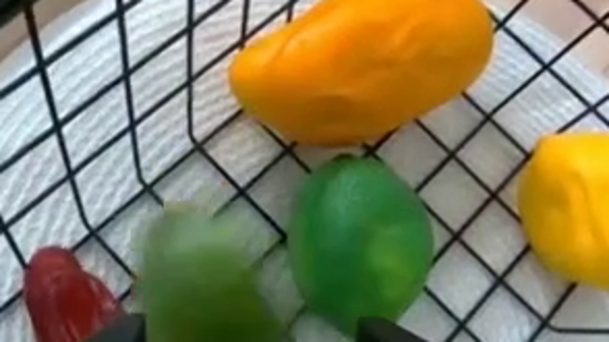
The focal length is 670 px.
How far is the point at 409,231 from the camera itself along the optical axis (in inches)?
9.58

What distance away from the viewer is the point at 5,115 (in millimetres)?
256

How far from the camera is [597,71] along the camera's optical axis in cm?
36.0

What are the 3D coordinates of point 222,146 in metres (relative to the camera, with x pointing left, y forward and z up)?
(0.035, 0.284, 0.010)

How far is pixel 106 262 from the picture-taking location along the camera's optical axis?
25.0cm

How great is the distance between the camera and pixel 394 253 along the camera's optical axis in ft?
0.78

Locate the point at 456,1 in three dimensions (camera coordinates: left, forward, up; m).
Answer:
(-0.056, 0.272, 0.064)

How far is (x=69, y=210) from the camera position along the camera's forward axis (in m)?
0.25

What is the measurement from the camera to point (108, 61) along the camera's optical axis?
278 millimetres

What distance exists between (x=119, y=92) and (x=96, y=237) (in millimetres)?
64

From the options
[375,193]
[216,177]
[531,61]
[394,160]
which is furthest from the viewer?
[531,61]

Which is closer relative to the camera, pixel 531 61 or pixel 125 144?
pixel 125 144

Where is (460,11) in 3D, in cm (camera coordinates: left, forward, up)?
(-5.8, 27.3, 6.0)

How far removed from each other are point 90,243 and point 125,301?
27 millimetres

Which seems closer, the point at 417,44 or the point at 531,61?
the point at 417,44

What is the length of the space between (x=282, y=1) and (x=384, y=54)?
0.267 ft

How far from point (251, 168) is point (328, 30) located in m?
0.07

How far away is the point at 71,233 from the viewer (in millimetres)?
250

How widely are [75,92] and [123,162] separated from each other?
35 millimetres

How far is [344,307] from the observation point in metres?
0.24

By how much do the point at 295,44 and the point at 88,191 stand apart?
9.8 cm

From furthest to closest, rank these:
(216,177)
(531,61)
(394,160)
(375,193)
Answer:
1. (531,61)
2. (394,160)
3. (216,177)
4. (375,193)
